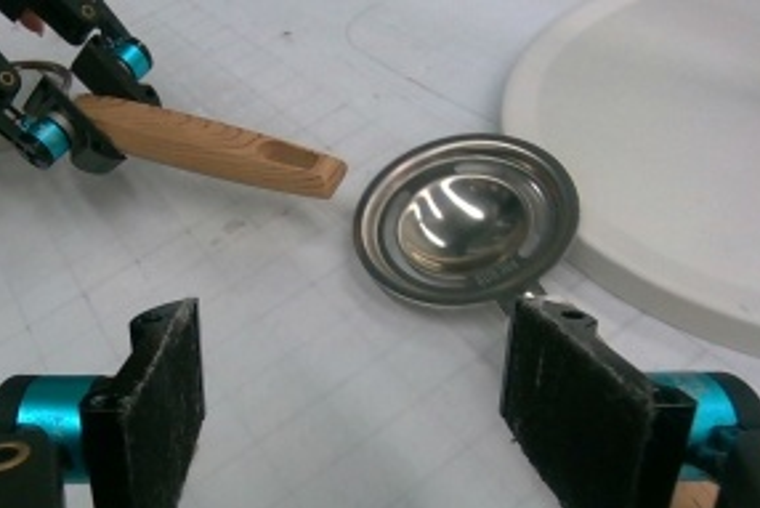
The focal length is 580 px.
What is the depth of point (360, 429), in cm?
17.1
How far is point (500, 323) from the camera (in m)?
0.182
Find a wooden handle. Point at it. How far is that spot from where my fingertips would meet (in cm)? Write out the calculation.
Where the fingertips would meet: at (341, 352), depth ≈ 11.2 cm
Wooden handle: at (190, 142), depth ≈ 21.1 cm
Ahead = object depth - fingertip depth = 21.1 - 11.2 = 9.9 cm
Right of the fingertips ≈ -4.8 cm
Down from the fingertips ≈ -7.1 cm
Distance = √(ahead² + right² + down²) = √(9.9² + (-4.8)² + (-7.1)²) = 13.1 cm
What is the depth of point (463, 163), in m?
0.208
